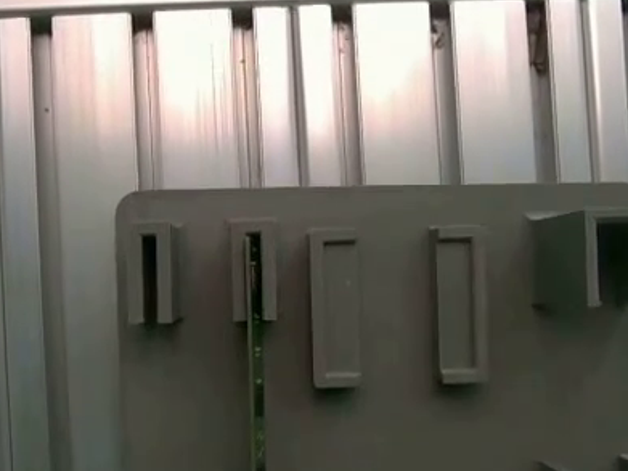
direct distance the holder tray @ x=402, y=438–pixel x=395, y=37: 158 millimetres
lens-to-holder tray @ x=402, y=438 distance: 242 millimetres
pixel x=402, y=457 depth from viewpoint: 241 millimetres
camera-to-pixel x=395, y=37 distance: 262 millimetres
